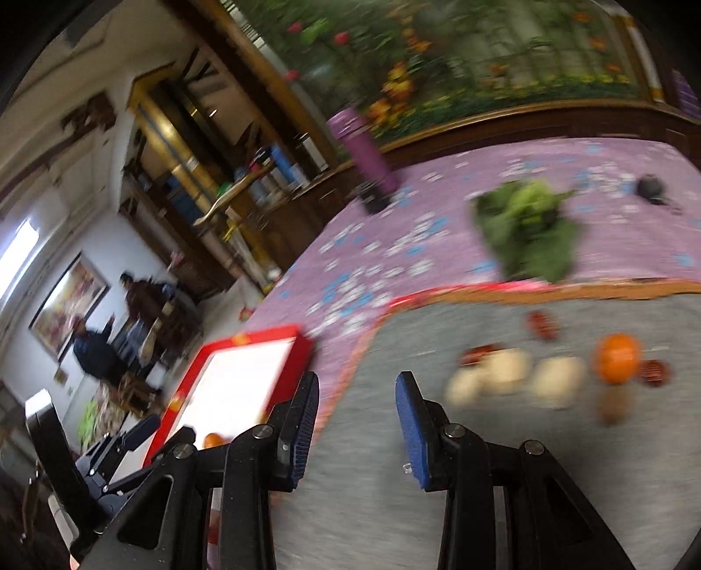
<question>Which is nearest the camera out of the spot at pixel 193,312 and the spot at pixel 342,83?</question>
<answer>spot at pixel 342,83</answer>
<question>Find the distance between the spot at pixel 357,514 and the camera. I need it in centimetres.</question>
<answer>15.7</answer>
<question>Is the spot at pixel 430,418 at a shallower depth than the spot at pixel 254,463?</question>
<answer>No</answer>
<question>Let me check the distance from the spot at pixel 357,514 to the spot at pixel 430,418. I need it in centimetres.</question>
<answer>13.4</answer>
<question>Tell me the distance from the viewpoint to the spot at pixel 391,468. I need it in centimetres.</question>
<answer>17.4</answer>
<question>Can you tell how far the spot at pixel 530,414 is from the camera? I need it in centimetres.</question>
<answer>14.7</answer>
